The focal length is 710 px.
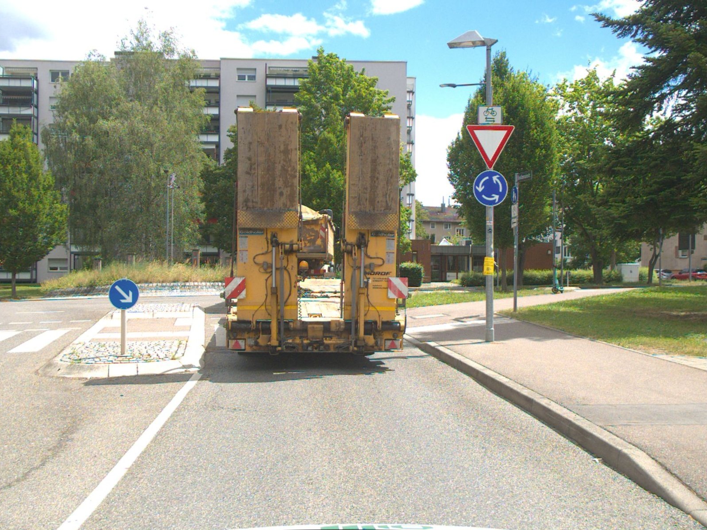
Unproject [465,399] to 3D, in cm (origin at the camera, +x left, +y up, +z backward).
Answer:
(-129, -148, -828)

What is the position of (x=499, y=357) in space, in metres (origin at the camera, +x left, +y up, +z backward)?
(-2.13, -1.28, -10.43)

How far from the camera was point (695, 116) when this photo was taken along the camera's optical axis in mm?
15858

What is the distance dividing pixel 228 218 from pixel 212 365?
143ft

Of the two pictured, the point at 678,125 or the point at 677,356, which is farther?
the point at 678,125

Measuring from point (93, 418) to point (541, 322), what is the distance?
1046 cm

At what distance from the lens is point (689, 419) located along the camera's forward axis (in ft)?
21.3

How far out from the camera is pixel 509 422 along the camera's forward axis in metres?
7.10

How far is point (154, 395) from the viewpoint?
8.18m

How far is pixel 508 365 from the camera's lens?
9.74 meters

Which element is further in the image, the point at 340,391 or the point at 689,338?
the point at 689,338

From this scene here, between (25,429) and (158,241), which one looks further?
(158,241)

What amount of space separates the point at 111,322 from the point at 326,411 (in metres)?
11.5

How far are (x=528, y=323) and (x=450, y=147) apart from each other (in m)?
18.1

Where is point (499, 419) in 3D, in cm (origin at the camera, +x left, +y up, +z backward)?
(-145, -147, -715)

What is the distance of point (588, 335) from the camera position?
13.0 metres

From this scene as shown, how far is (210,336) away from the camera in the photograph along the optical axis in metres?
14.2

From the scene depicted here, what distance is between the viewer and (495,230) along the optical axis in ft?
102

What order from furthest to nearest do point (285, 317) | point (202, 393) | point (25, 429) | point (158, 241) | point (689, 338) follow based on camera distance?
point (158, 241) > point (689, 338) > point (285, 317) > point (202, 393) > point (25, 429)

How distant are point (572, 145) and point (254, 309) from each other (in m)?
47.7

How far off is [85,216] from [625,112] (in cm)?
4609

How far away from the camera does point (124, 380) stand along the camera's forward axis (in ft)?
30.0

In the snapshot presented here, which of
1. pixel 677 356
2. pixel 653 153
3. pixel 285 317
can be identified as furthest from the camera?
pixel 653 153
